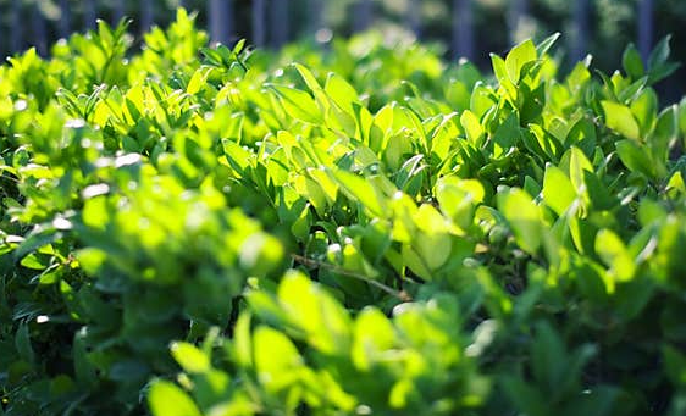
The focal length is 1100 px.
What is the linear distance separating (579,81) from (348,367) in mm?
1372

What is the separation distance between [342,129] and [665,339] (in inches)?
34.3

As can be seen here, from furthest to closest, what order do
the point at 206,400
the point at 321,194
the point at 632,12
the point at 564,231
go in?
the point at 632,12 → the point at 321,194 → the point at 564,231 → the point at 206,400

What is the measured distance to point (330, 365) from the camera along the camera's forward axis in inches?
51.8

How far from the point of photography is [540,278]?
1.44m

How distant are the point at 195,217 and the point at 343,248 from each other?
0.38 meters

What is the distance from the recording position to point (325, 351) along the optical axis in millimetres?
1302

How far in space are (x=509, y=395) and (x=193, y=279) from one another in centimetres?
44

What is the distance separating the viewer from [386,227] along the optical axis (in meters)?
1.64

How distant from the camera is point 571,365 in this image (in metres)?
1.32

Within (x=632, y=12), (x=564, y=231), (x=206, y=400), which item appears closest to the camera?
(x=206, y=400)

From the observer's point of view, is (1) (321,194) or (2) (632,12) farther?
(2) (632,12)

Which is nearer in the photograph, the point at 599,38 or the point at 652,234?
the point at 652,234

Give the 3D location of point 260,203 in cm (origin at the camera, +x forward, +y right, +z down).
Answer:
(184, -14, -1)

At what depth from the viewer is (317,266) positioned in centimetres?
173

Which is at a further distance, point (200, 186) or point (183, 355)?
point (200, 186)

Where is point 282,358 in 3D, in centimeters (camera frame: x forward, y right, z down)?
(129, -7, 18)

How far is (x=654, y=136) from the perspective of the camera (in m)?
1.79

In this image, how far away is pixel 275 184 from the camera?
1.92 meters

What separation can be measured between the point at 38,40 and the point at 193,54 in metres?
3.49

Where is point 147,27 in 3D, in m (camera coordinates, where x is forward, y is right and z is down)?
(5.59, -1.00, -0.92)

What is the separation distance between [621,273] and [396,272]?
1.28ft

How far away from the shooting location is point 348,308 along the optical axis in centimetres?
173
